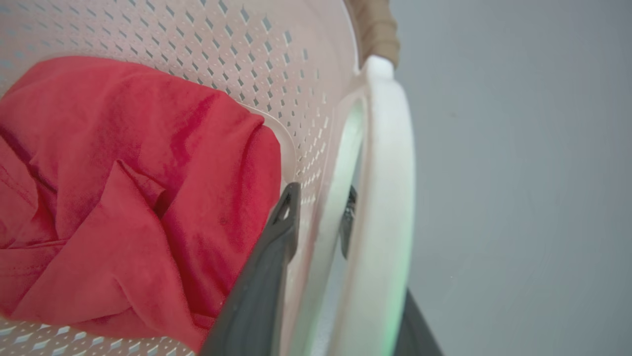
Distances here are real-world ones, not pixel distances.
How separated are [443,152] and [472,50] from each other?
20.9 centimetres

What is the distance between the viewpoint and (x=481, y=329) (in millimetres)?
238

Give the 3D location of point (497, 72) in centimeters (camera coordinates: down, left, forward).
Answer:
(-18.2, -32.5, 42.1)

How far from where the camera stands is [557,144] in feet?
1.307

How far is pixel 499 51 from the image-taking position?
1.405 ft

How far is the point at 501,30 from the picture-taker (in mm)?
435

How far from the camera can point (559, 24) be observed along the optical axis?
0.447m

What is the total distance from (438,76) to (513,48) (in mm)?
165

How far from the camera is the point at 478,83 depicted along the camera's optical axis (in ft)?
1.363

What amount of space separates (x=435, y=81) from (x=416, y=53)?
0.195 feet

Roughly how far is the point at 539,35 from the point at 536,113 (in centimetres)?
16.4

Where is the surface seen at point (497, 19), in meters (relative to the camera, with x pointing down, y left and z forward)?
(-0.291, -0.342, 0.438)

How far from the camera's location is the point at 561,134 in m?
0.409

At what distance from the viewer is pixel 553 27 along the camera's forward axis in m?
0.445

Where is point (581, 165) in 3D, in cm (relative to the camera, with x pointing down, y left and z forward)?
(-1.8, -45.2, 39.2)

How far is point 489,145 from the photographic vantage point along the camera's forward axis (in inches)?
14.75

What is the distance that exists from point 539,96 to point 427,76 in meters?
0.212

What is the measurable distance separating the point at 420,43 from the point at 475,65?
0.345 ft
